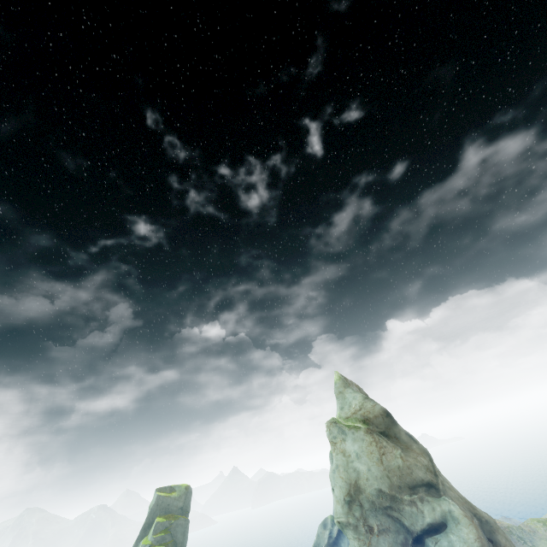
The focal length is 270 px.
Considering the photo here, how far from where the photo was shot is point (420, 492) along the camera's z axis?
3014 cm

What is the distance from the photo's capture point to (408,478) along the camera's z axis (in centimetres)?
3097

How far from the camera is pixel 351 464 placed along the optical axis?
33.4 metres

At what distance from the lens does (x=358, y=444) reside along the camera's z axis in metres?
34.4

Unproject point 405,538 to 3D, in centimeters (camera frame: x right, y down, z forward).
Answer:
(1379, 2763, 2856)

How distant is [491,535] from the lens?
89.7ft

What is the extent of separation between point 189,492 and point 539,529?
60081 mm

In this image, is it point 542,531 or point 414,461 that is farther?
point 542,531

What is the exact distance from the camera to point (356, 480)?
105 ft

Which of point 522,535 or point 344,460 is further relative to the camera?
point 522,535

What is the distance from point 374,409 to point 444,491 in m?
10.2

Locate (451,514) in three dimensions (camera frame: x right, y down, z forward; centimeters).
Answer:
(1811, 2454, 2780)

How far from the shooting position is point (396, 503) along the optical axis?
2988 cm

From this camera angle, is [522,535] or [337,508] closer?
[337,508]

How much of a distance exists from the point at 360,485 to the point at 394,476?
4.06m

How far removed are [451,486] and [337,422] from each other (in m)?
13.7

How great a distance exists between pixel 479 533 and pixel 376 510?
938cm

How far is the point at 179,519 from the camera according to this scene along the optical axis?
47375 millimetres

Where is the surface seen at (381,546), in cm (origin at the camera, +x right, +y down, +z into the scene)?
(1126, 2844, 2848)

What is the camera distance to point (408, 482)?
30766mm

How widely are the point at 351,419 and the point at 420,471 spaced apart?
901cm
